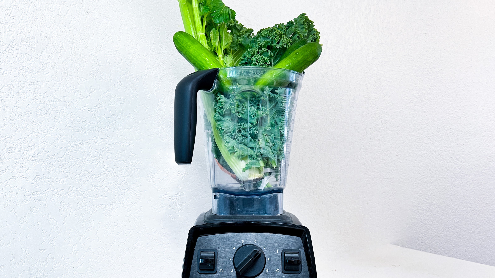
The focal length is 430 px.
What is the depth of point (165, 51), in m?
0.85
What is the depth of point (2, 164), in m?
0.73
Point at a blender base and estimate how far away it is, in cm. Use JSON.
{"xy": [252, 237], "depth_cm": 61.0}
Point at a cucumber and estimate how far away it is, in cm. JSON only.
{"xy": [292, 63], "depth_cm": 67.2}
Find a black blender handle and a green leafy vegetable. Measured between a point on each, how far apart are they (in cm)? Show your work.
Black blender handle: pixel (188, 111), depth ≈ 62.1 cm
Green leafy vegetable: pixel (277, 41), depth ≈ 68.7 cm
Gap across the image ≈ 17.9 cm
Depth gap = 68.7 − 62.1 = 6.6 cm
Total distance = √(gap across the image² + depth gap²) = √(17.9² + 6.6²) = 19.1 cm
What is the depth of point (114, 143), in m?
0.81
